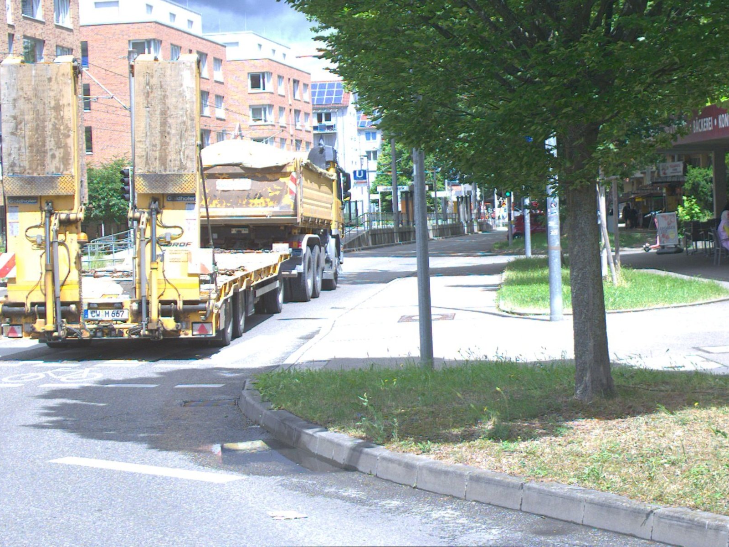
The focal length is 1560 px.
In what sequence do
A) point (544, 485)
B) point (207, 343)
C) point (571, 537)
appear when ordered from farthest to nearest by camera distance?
1. point (207, 343)
2. point (544, 485)
3. point (571, 537)

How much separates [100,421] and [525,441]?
14.6ft

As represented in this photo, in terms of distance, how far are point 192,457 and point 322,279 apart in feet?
63.5

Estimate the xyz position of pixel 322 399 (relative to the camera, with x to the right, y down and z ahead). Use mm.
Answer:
(-340, 1012, 12616)

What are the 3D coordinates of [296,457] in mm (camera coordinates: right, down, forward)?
(-487, 1306, 11179)

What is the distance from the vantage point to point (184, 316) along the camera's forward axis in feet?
58.3

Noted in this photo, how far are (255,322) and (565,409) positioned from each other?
11.1m

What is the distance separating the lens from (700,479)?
8.46 metres

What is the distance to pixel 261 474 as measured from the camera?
404 inches

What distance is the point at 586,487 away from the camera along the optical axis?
8.34 metres

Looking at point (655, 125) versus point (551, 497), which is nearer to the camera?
point (551, 497)

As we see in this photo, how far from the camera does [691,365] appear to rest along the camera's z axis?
605 inches

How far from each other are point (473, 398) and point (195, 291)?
608cm

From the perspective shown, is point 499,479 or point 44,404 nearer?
point 499,479

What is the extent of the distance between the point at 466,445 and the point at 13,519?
2882mm

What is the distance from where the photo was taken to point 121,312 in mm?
17865

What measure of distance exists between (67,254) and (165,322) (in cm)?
134

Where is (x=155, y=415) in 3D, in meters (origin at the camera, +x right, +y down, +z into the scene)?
(-1.78, 1.21, 13.32)

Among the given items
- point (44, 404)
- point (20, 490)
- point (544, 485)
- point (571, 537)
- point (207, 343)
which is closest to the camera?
point (571, 537)

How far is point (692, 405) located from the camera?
1120 cm

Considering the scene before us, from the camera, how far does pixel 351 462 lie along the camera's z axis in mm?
10273

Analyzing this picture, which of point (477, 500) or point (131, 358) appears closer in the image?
point (477, 500)

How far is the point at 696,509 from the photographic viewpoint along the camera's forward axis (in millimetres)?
7736
